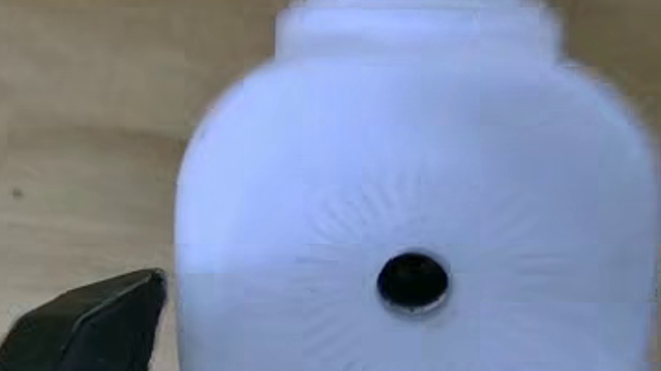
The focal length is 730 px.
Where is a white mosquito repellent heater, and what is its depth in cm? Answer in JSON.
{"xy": [421, 205], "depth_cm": 8.4}
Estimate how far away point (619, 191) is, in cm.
8.5
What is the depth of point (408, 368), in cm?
8.7
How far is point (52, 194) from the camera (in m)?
0.119
